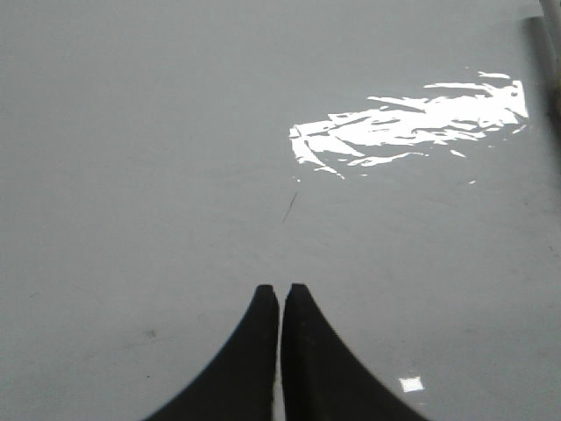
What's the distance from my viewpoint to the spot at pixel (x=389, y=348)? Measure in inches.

7 inches

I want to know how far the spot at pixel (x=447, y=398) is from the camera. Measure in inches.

7 inches

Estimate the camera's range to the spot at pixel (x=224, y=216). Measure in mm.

210 millimeters

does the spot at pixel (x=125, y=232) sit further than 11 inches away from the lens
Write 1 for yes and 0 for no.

0

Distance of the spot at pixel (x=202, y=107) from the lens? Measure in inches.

9 inches

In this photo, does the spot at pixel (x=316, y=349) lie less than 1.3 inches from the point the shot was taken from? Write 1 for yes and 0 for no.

0

